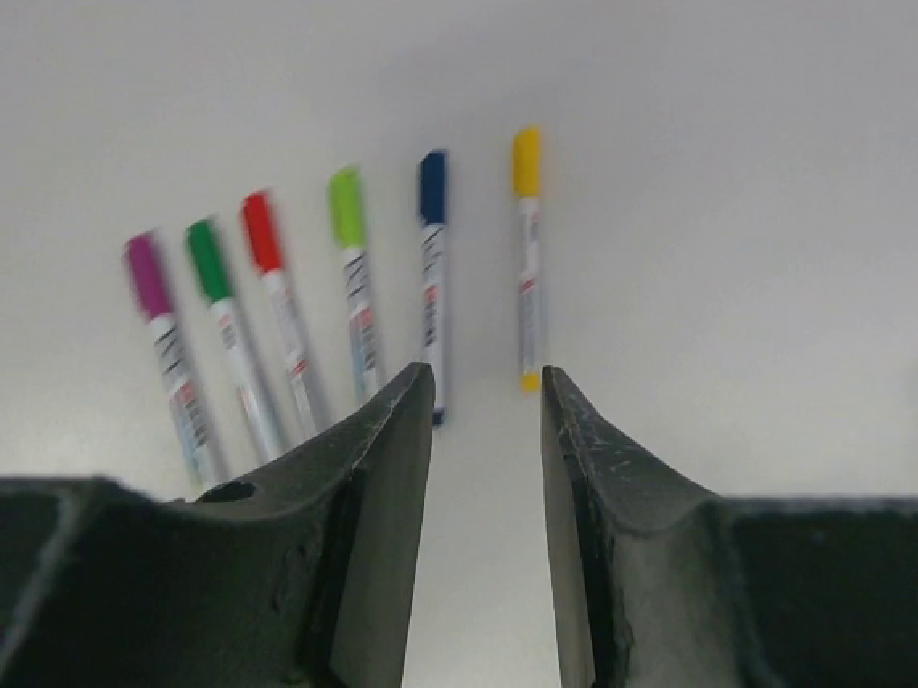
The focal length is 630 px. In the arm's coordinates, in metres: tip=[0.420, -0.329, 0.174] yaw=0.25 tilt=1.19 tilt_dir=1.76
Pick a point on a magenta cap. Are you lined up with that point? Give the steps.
Magenta cap: pixel (140, 249)
Spot straight below the gripper: (471, 449)
Gap right in the image ≈ -0.159 m
Gap up in the image ≈ 0.088 m
Image right, in the arm's axes = (cos(yaw), sin(yaw)) = (cos(0.25), sin(0.25)) = (0.969, 0.247)
Image up, in the arm's axes = (-sin(yaw), cos(yaw)) = (-0.247, 0.969)
Move = gap right × image right + gap up × image up = -0.159 × (0.969, 0.247) + 0.088 × (-0.247, 0.969) = (-0.176, 0.046) m
Goal = tip + move = (0.420, -0.329) + (-0.176, 0.046) = (0.244, -0.283) m
Distance to move = √((-0.176)² + 0.046²) = 0.182 m
Lined up (within 0.02 m)? 0.182 ≥ 0.02, so no
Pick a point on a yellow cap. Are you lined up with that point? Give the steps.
Yellow cap: pixel (526, 142)
Spot straight below the gripper: (471, 449)
Gap right in the image ≈ 0.025 m
Gap up in the image ≈ 0.162 m
Image right, in the arm's axes = (cos(yaw), sin(yaw)) = (cos(0.25), sin(0.25)) = (0.969, 0.247)
Image up, in the arm's axes = (-sin(yaw), cos(yaw)) = (-0.247, 0.969)
Move = gap right × image right + gap up × image up = 0.025 × (0.969, 0.247) + 0.162 × (-0.247, 0.969) = (-0.016, 0.163) m
Goal = tip + move = (0.420, -0.329) + (-0.016, 0.163) = (0.404, -0.166) m
Distance to move = √((-0.016)² + 0.163²) = 0.164 m
Lined up (within 0.02 m)? 0.164 ≥ 0.02, so no
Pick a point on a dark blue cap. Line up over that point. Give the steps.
Dark blue cap: pixel (434, 166)
Spot straight below the gripper: (471, 449)
Gap right in the image ≈ -0.024 m
Gap up in the image ≈ 0.142 m
Image right, in the arm's axes = (cos(yaw), sin(yaw)) = (cos(0.25), sin(0.25)) = (0.969, 0.247)
Image up, in the arm's axes = (-sin(yaw), cos(yaw)) = (-0.247, 0.969)
Move = gap right × image right + gap up × image up = -0.024 × (0.969, 0.247) + 0.142 × (-0.247, 0.969) = (-0.058, 0.132) m
Goal = tip + move = (0.420, -0.329) + (-0.058, 0.132) = (0.362, -0.197) m
Distance to move = √((-0.058)² + 0.132²) = 0.144 m
Lined up before the move (within 0.02 m)? 0.144 ≥ 0.02, so no
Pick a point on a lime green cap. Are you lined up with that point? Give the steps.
Lime green cap: pixel (344, 185)
Spot straight below the gripper: (471, 449)
Gap right in the image ≈ -0.068 m
Gap up in the image ≈ 0.128 m
Image right, in the arm's axes = (cos(yaw), sin(yaw)) = (cos(0.25), sin(0.25)) = (0.969, 0.247)
Image up, in the arm's axes = (-sin(yaw), cos(yaw)) = (-0.247, 0.969)
Move = gap right × image right + gap up × image up = -0.068 × (0.969, 0.247) + 0.128 × (-0.247, 0.969) = (-0.098, 0.107) m
Goal = tip + move = (0.420, -0.329) + (-0.098, 0.107) = (0.322, -0.222) m
Distance to move = √((-0.098)² + 0.107²) = 0.145 m
Lined up (within 0.02 m)? 0.145 ≥ 0.02, so no
